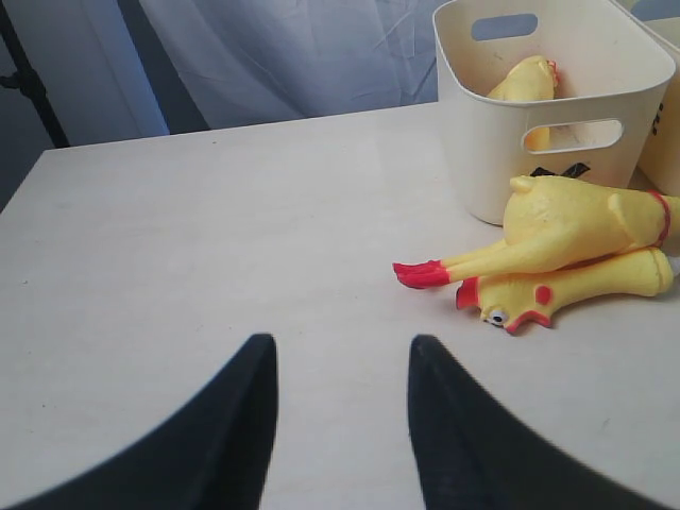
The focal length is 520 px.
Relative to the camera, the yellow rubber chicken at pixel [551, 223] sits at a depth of 411 mm.
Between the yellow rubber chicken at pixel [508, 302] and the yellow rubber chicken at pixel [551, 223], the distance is 71 mm.
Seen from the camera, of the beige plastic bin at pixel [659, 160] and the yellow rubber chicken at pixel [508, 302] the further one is the beige plastic bin.
